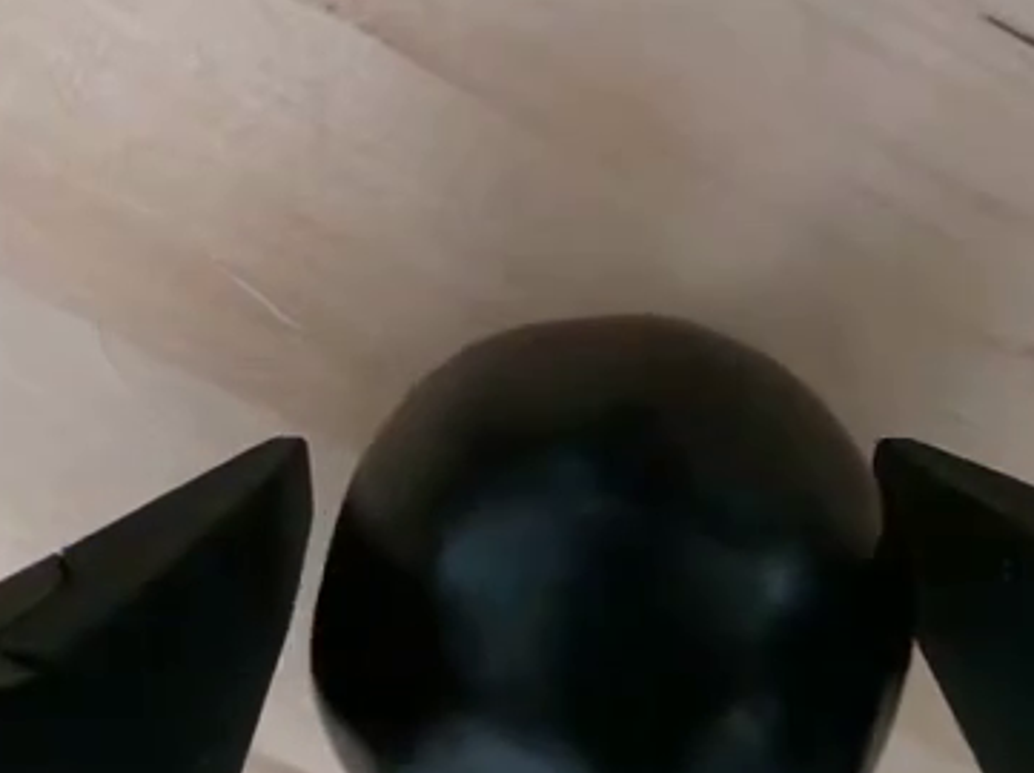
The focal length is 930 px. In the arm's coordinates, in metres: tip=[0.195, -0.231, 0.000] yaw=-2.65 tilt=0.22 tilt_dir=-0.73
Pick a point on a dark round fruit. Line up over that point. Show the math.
Dark round fruit: at (600, 574)
Going straight down, the gripper lands at: (600, 487)
Gap right in the picture ≈ -0.001 m
Gap up in the picture ≈ 0.003 m
Picture right, in the arm's axes = (cos(yaw), sin(yaw)) = (cos(-2.65), sin(-2.65)) = (-0.882, -0.472)
Picture up, in the arm's axes = (-sin(yaw), cos(yaw)) = (0.472, -0.882)
Move = gap right × picture right + gap up × picture up = -0.001 × (-0.882, -0.472) + 0.003 × (0.472, -0.882) = (0.002, -0.002) m
Target = tip + move = (0.195, -0.231) + (0.002, -0.002) = (0.197, -0.233) m
Distance to move = √(0.002² + (-0.002)²) = 0.003 m
Lined up already (within 0.02 m)? 0.003 < 0.02, so yes
